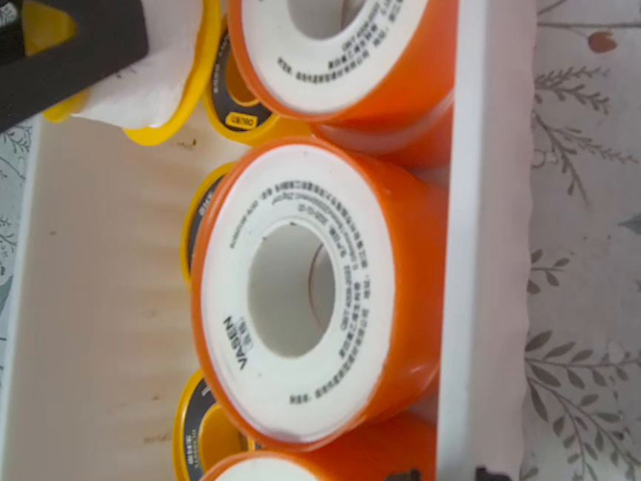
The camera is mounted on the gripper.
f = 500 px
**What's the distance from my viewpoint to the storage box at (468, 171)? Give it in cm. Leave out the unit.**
8.3

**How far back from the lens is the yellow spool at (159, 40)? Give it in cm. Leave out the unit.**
15.4

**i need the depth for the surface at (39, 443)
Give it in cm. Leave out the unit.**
19.3

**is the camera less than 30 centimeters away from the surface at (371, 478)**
yes

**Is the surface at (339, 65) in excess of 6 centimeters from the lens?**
yes

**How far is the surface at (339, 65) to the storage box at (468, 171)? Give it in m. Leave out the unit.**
0.058

